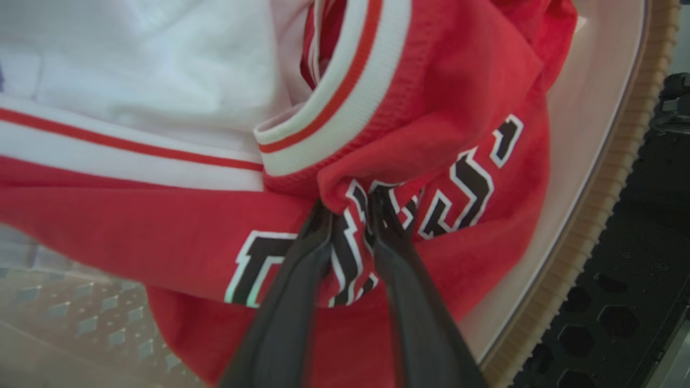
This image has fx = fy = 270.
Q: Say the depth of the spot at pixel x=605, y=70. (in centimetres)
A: 11.7 centimetres or so.
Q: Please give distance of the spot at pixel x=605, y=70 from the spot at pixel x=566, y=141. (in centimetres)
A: Just about 3.8 centimetres.
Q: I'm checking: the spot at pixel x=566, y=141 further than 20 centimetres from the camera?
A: no
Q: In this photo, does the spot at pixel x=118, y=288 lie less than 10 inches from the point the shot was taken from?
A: yes
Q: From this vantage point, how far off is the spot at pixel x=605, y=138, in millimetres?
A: Estimated at 107 millimetres.
